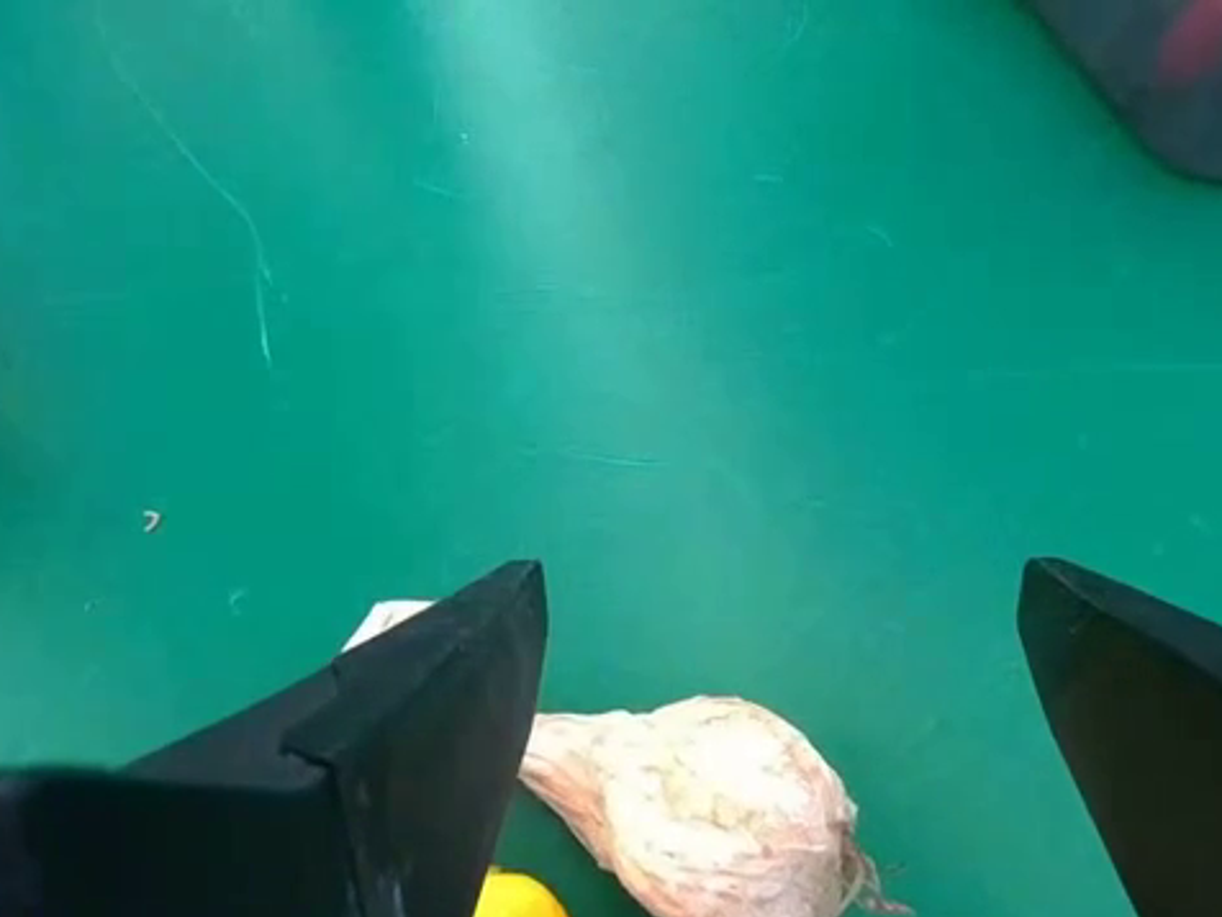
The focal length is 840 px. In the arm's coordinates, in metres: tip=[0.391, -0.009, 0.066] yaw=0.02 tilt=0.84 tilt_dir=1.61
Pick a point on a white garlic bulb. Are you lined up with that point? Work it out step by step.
White garlic bulb: at (697, 802)
Going straight down, the gripper lands at: (764, 687)
Offset right in the image ≈ -0.011 m
Offset up in the image ≈ -0.020 m
Image right, in the arm's axes = (cos(yaw), sin(yaw)) = (cos(0.02), sin(0.02)) = (1.000, 0.020)
Image up, in the arm's axes = (-sin(yaw), cos(yaw)) = (-0.020, 1.000)
Move = offset right × image right + offset up × image up = -0.011 × (1.000, 0.020) + (-0.020) × (-0.020, 1.000) = (-0.011, -0.020) m
Target = tip + move = (0.391, -0.009) + (-0.011, -0.020) = (0.380, -0.029) m
Distance to move = √((-0.011)² + (-0.020)²) = 0.023 m
Lined up (within 0.02 m)? 0.023 ≥ 0.02, so no
